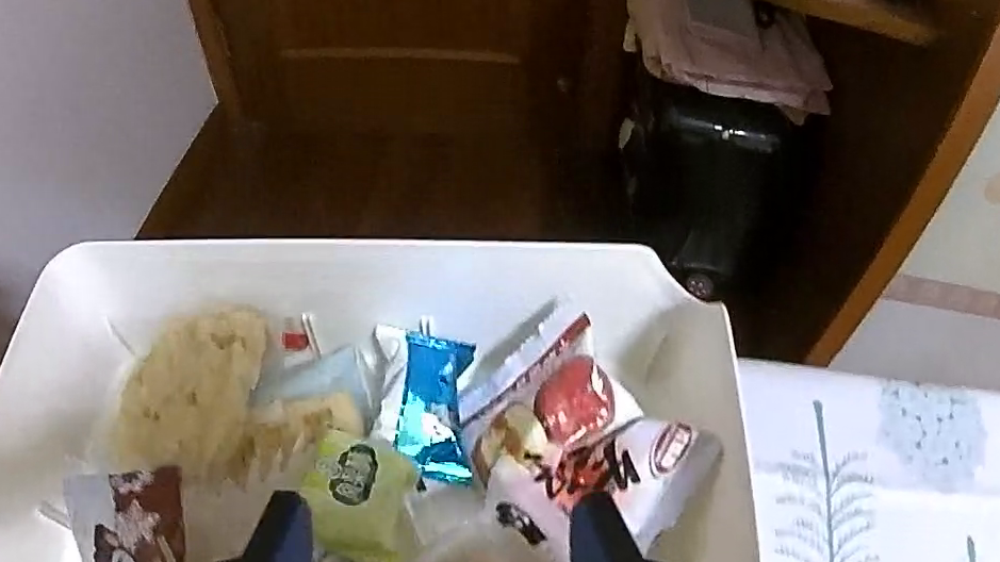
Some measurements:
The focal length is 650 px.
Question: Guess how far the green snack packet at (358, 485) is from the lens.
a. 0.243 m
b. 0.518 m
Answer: a

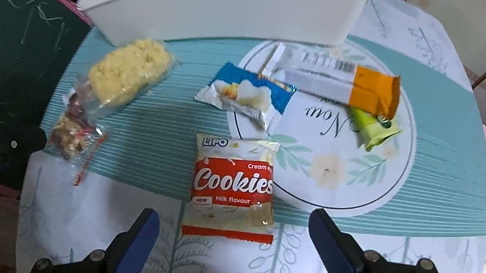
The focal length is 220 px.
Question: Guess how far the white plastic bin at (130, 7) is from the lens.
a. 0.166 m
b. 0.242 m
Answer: a

